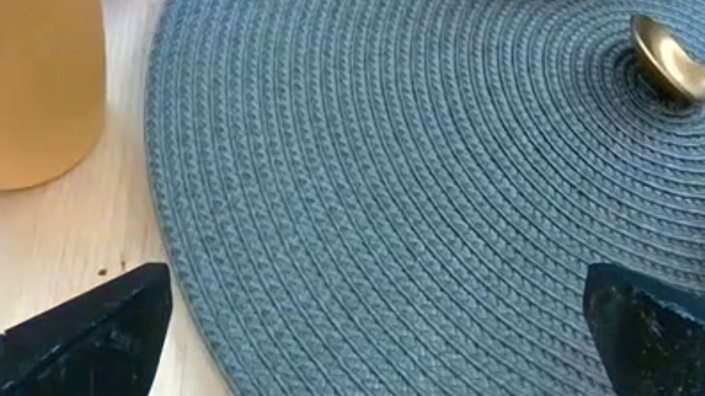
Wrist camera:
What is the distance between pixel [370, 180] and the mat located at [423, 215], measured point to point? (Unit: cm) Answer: My estimate is 2.0 cm.
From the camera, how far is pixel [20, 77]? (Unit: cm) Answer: Roughly 12.7 cm from the viewpoint.
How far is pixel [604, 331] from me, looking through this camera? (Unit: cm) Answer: I'd estimate 10.3 cm.
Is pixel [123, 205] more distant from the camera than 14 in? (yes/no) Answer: No
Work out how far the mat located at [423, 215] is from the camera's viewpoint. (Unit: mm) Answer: Close to 179 mm.
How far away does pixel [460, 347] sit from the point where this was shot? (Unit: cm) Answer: Close to 16.1 cm.
